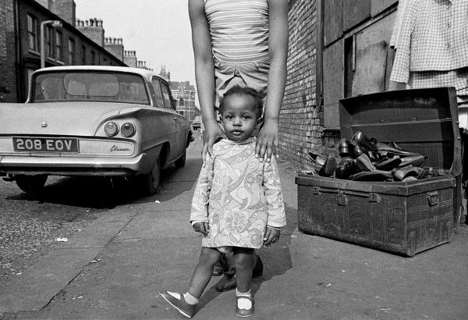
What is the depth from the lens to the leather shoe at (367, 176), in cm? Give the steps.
Opposite edges: (350, 176), (391, 177)
Physical span across the line of sight: about 33.3 cm
Span in the image = sqrt((391 - 350)^2 + (177 - 176)^2) = 41 px
Focal length: about 410 px
Distance from the camera = focal length * physical span / span in the image = 410 * 33.3 / 41 = 333.0 cm
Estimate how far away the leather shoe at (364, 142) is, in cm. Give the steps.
Opposite edges: (352, 136), (377, 149)
Physical span across the line of sight: about 26.3 cm
Span in the image = sqrt((377 - 352)^2 + (149 - 136)^2) = 28 px
Distance from the camera = focal length * physical span / span in the image = 410 * 26.3 / 28 = 385.1 cm
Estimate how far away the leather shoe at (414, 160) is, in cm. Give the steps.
Opposite edges: (401, 160), (425, 159)
Physical span across the line of sight: about 20.8 cm
Span in the image = sqrt((425 - 401)^2 + (160 - 159)^2) = 24 px
Distance from the camera = focal length * physical span / span in the image = 410 * 20.8 / 24 = 355.3 cm
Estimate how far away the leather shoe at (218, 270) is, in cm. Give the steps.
Opposite edges: (218, 262), (218, 276)
Physical span across the line of sight: about 9.4 cm
Span in the image = 276 - 262 = 14 px
Distance from the camera = focal length * physical span / span in the image = 410 * 9.4 / 14 = 275.3 cm
